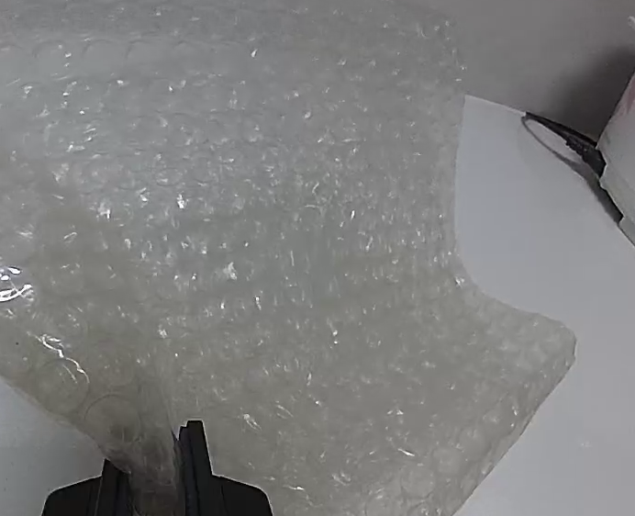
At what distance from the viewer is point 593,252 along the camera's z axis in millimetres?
433

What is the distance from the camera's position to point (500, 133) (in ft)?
1.758

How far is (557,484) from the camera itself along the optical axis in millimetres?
250

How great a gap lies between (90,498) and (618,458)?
0.982 ft

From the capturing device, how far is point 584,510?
244mm

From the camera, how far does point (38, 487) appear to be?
167mm

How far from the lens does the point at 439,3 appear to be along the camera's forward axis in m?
0.494

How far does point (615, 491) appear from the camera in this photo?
26.1 centimetres

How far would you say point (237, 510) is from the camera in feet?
0.277

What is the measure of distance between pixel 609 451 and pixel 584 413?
0.027 m

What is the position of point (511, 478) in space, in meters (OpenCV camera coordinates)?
(0.098, 0.098, 0.243)

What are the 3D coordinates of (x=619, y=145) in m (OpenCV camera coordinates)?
(0.300, -0.110, 0.483)

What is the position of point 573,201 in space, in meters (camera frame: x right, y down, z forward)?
(0.244, -0.055, 0.491)

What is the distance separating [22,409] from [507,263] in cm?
30.7

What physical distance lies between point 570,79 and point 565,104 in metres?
0.033

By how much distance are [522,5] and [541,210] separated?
0.728 ft

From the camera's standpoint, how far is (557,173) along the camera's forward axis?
0.522 metres
